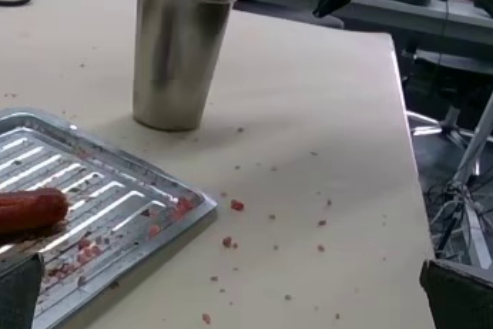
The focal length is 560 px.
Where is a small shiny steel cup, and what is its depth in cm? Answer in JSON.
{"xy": [181, 26], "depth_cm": 34.1}
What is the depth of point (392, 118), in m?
0.464
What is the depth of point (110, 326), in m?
0.210
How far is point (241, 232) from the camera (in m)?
0.280
